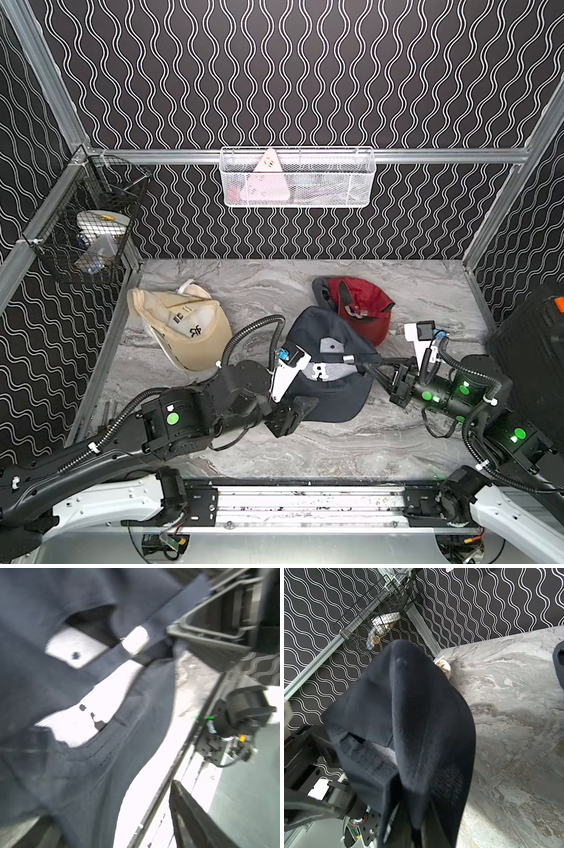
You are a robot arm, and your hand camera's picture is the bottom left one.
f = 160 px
Required end-effector translation to the strap near <172, 609>?
A. right by 40 mm, then up by 93 mm, then forward by 92 mm
B. left by 40 mm, then down by 93 mm, then forward by 92 mm
C. left by 40 mm, then up by 93 mm, then forward by 92 mm
D. right by 40 mm, then down by 93 mm, then forward by 92 mm
-> A
